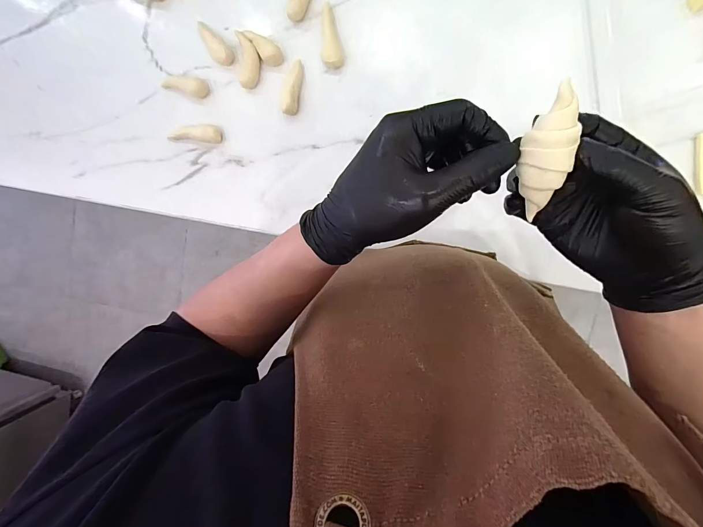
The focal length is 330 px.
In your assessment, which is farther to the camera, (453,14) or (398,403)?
(453,14)

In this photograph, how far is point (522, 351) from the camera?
0.189m

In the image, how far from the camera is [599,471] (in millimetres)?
112

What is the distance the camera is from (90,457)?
6.61 inches

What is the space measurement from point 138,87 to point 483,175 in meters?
0.637

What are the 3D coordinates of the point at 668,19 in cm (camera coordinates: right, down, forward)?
(42.3, -32.6, 44.2)

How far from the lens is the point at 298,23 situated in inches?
20.29

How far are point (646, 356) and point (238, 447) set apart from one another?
1.006 feet

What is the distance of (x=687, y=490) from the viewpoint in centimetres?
16.5

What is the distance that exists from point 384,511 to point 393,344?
9.9cm

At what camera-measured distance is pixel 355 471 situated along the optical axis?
5.87 inches

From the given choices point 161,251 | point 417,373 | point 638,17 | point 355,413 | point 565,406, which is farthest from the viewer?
point 161,251

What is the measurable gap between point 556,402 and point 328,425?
10.7cm

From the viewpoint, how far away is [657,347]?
25.0 cm

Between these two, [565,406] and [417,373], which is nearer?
[565,406]

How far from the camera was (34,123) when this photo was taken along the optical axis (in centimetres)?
61.3

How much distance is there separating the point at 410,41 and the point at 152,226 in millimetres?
1649

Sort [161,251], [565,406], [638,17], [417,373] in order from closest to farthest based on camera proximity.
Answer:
[565,406] → [417,373] → [638,17] → [161,251]

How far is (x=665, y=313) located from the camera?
236 millimetres

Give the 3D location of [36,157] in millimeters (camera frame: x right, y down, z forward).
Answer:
(-584, -197, 614)

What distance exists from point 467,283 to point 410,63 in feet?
1.237

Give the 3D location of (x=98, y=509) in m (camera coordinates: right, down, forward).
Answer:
(-0.106, 0.104, 0.139)

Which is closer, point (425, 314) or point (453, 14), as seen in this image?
point (425, 314)
